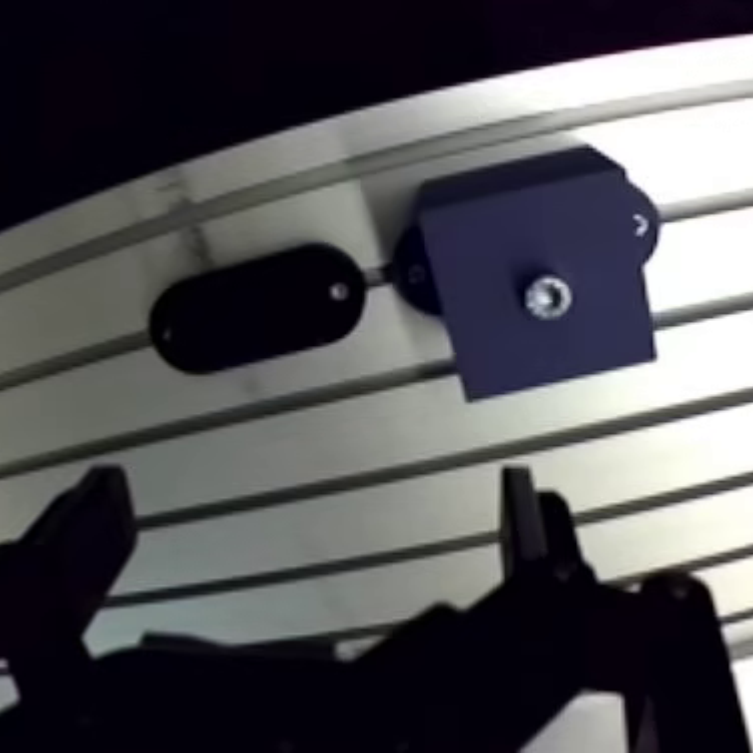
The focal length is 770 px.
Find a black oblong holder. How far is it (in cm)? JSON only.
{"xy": [271, 307], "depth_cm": 33.3}
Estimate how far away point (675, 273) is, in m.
0.34
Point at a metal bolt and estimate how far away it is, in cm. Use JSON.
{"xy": [547, 297], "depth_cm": 26.7}
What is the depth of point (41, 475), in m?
0.38
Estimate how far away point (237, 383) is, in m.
0.36
